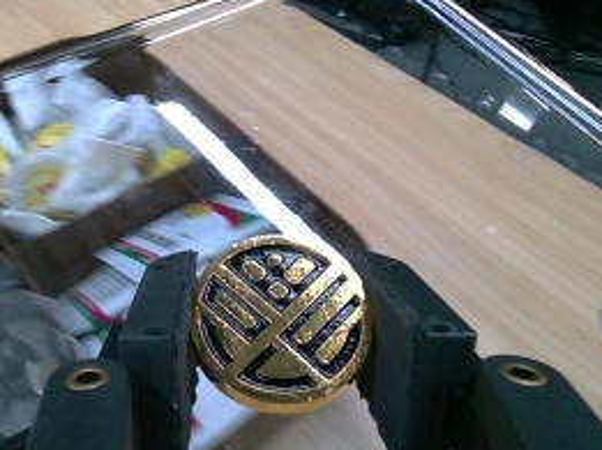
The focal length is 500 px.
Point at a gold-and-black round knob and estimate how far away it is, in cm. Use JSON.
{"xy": [282, 326], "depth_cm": 8.8}
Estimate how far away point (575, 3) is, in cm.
147.7
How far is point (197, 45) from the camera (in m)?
0.424
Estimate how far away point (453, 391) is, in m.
0.072
